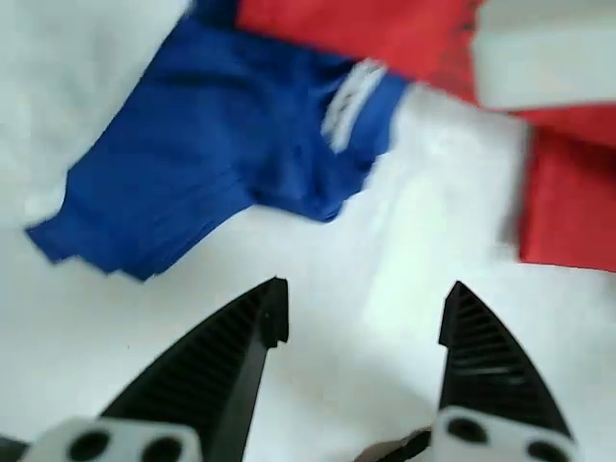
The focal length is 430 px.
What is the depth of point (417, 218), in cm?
21.5
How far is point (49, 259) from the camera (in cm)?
22.4
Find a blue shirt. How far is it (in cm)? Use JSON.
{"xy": [202, 154], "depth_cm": 18.4}
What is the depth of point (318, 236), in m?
0.22
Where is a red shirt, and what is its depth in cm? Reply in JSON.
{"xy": [568, 192], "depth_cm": 20.0}
